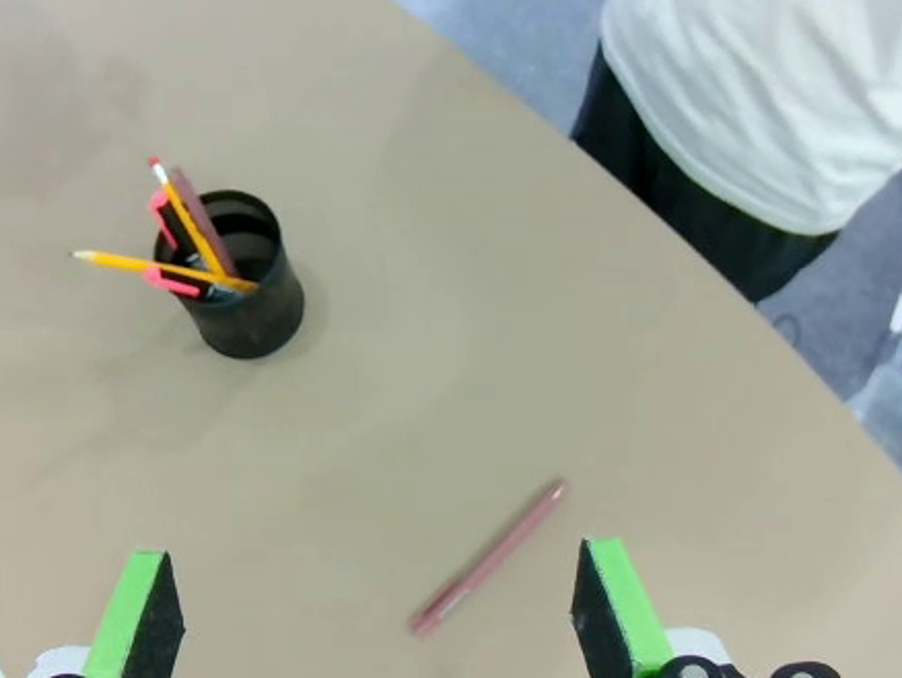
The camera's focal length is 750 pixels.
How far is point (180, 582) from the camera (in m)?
0.482
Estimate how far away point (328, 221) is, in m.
0.570
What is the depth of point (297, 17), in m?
0.651
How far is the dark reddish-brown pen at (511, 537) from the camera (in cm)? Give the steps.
True size: about 13.9 cm
Edge pixels: (413, 632), (566, 485)
Size in pixels = sqrt((566 - 413)^2 + (632 - 485)^2) = 212 px
Distance = focal length * true size / size in pixels = 750 * 13.9 / 212 = 49.2 cm
